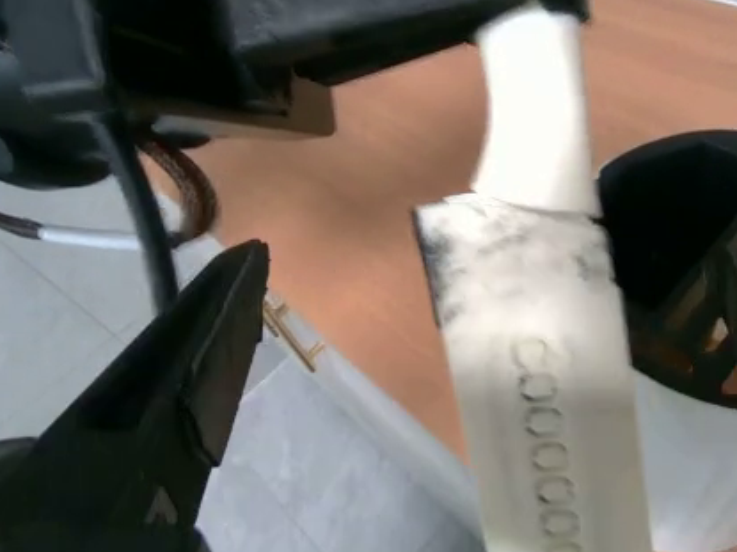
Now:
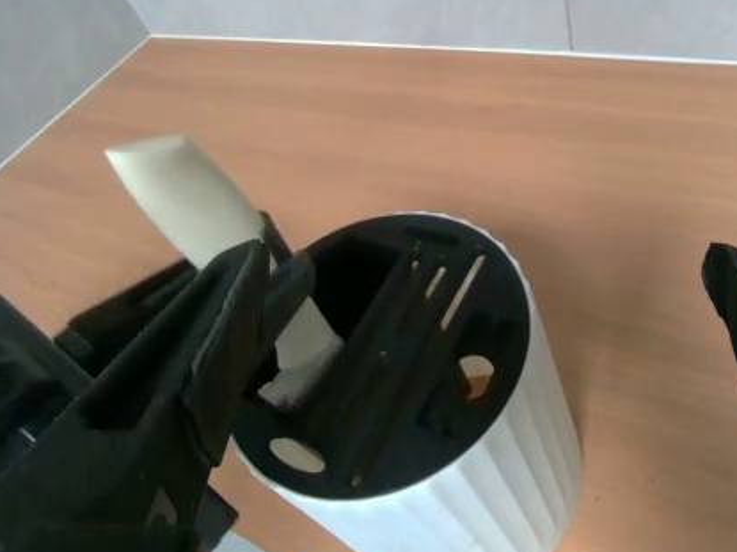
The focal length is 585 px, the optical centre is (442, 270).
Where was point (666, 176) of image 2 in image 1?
out of view
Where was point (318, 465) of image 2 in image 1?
[685, 368]
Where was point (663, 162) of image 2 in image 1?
out of view
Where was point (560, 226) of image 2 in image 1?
out of view
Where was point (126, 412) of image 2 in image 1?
on the gripper
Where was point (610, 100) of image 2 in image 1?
out of view
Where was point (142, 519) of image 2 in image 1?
on the gripper
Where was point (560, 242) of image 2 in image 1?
out of view
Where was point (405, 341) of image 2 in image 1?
out of view
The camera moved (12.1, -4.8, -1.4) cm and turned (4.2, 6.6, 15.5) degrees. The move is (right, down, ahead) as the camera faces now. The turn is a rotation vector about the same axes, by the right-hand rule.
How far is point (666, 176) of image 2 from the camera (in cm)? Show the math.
Match in image 1: out of view, so can't triangulate
Depth ≈ 53.0 cm
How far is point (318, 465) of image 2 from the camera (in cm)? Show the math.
Match in image 1: (685, 368)
Lens distortion: small
Without the rotation = (685, 368) rotated by (-4.2, -6.6, -15.5) degrees = (634, 349)
Shift in x = 634 - 318 = 316 px
Pixels from centre = 634 - 442 = 192 px
Depth = (focal length · move right - pixels from centre · move ahead) / shift = (585 · 12.1 - 192 · (-1.4)) / 316 = (7078.5 - (-268.8)) / 316 = 7347.3 / 316 = 23.3 cm
